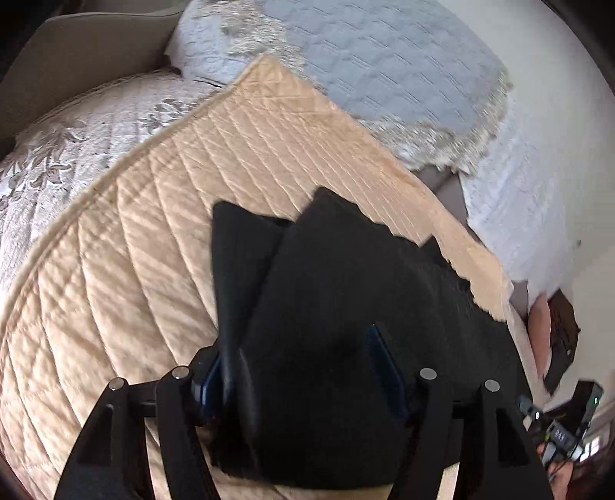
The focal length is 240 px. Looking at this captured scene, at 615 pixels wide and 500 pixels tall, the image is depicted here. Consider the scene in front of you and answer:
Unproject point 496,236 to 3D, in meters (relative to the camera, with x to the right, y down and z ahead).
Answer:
(0.595, -0.080, 0.543)

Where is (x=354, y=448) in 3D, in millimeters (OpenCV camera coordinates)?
(25, 93, 89)

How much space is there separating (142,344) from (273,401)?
0.208 feet

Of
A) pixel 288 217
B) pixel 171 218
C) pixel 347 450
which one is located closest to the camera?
pixel 347 450

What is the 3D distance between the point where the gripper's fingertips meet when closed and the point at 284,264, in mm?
39

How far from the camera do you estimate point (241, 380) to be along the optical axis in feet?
0.301

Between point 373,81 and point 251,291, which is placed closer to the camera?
point 251,291

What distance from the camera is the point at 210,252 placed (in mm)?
128

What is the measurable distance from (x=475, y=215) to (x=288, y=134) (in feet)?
1.764

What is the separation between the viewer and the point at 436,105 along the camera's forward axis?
1.118ft

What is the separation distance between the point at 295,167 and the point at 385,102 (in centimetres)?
26.8

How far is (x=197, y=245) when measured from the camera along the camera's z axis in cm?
12.6

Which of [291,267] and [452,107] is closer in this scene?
[291,267]

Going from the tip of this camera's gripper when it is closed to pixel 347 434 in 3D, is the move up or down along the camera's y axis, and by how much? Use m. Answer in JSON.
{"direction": "down", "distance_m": 0.051}

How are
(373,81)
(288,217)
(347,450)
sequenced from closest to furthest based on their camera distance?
(347,450) < (288,217) < (373,81)

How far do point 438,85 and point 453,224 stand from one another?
0.341 meters

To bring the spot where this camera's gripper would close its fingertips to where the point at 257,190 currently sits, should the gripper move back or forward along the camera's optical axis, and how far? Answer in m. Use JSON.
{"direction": "forward", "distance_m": 0.058}

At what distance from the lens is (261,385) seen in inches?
3.68

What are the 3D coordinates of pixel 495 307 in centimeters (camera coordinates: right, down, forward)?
(54.0, 12.6, 49.2)

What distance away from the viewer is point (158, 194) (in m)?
0.128

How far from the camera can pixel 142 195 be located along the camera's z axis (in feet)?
0.391

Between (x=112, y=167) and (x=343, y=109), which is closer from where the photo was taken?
(x=112, y=167)

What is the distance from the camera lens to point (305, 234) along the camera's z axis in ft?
0.564

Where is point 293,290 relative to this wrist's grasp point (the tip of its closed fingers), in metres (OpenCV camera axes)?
(-0.006, -0.019, 0.008)

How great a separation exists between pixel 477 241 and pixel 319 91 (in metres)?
0.577

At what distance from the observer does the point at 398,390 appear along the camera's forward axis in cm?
7.1

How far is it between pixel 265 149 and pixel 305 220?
11.4 cm
